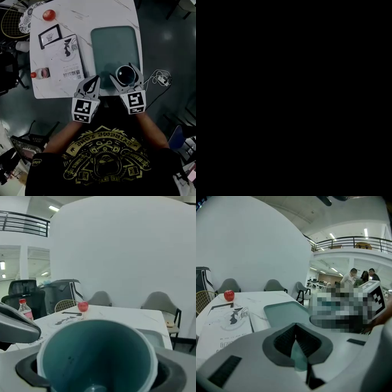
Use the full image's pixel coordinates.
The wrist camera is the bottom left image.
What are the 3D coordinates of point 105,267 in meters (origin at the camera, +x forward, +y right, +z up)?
(1.550, 0.131, 0.484)

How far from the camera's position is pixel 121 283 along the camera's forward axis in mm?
1414

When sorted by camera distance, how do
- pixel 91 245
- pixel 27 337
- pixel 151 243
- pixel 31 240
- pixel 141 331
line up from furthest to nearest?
pixel 31 240, pixel 91 245, pixel 151 243, pixel 141 331, pixel 27 337

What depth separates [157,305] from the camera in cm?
105.8

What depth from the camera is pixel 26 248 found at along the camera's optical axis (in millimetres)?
1994

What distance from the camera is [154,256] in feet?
3.56

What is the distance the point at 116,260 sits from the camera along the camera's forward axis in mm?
1415

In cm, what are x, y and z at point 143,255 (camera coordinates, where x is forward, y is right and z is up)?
(117.3, 67.7, 59.2)

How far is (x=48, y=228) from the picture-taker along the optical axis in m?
2.60

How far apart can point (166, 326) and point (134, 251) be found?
4.152ft

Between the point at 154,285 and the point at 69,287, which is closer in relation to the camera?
the point at 154,285

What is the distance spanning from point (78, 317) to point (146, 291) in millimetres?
1185

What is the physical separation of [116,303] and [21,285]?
4.585 feet

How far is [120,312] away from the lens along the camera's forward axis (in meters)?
0.54

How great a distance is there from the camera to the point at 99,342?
0.09m

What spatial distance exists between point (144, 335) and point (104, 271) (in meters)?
1.42

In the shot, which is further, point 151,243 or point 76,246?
point 76,246

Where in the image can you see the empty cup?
[95,370]
